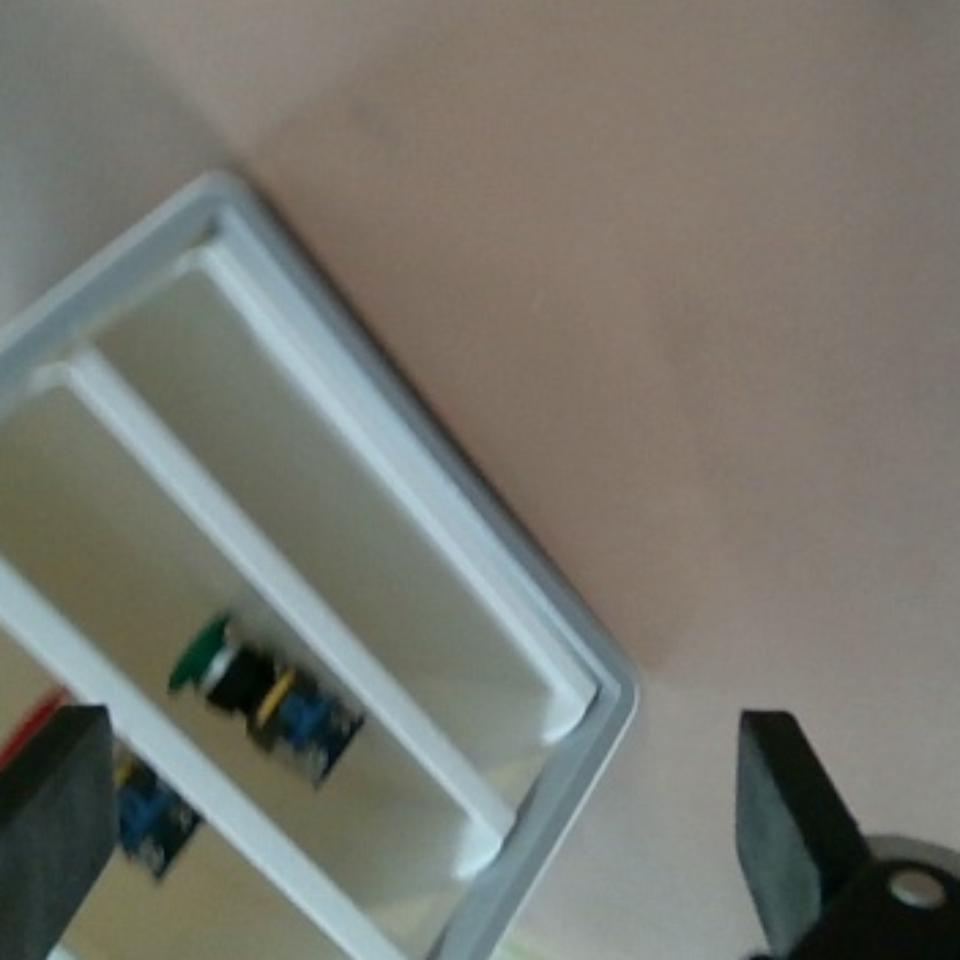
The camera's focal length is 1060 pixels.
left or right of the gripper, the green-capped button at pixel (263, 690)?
left
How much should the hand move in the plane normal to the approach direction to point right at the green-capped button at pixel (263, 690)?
0.085 meters left, then 0.095 meters down
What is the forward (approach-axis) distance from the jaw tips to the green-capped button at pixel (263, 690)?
approx. 0.266 meters
